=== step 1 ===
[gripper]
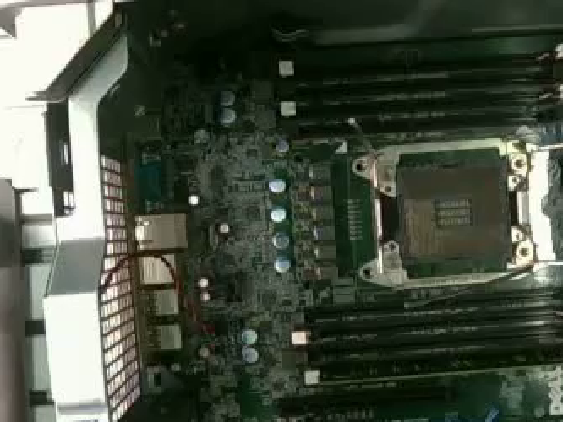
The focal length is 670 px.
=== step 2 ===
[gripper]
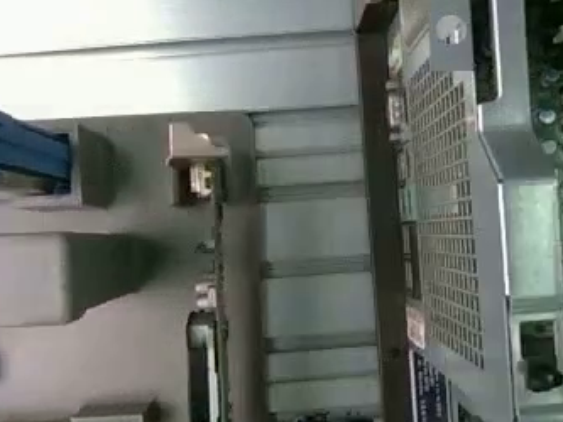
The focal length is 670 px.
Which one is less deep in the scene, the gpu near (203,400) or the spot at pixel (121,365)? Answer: the gpu near (203,400)
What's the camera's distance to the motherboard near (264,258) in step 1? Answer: ~350mm
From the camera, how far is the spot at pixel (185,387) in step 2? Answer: ~341mm
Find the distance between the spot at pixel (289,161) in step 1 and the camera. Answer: ~351mm
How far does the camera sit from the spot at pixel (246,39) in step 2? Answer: ~350mm
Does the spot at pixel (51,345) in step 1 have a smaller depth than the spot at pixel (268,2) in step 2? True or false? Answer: true
